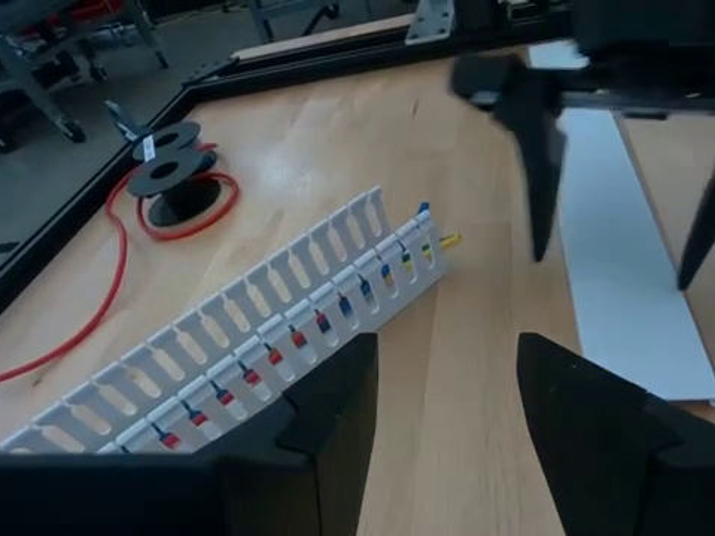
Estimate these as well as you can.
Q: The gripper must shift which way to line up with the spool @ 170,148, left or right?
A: Left.
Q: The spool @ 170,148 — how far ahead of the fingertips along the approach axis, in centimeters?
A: Approximately 34.7 centimeters.
